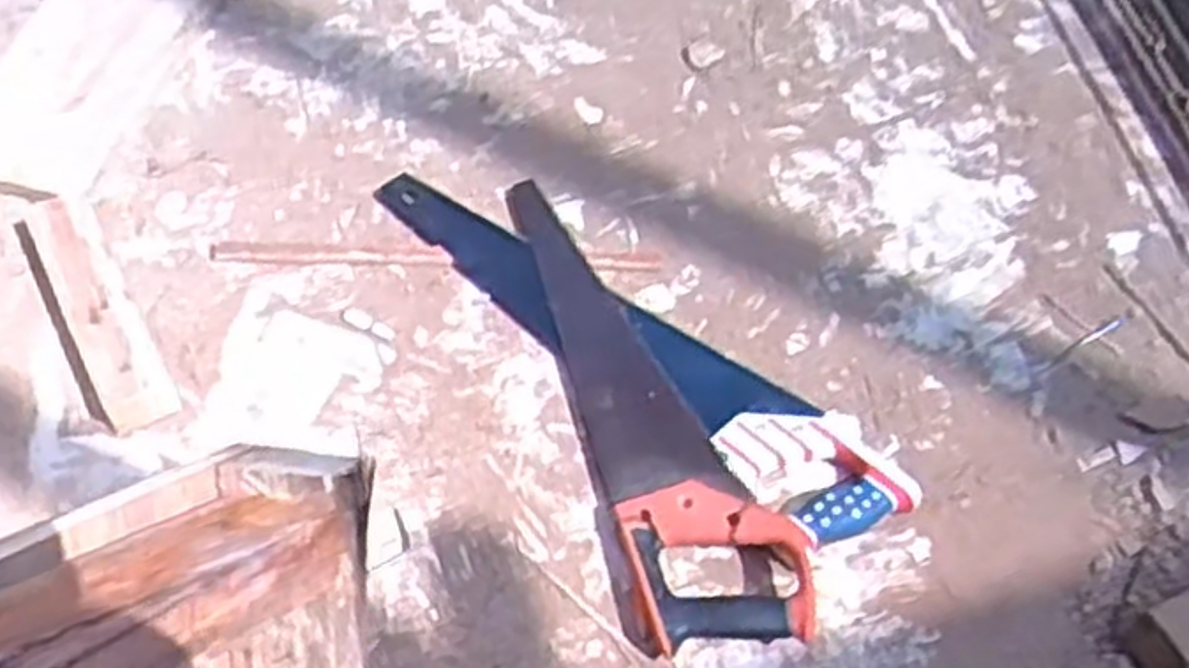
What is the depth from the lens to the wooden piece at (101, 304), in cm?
102.0
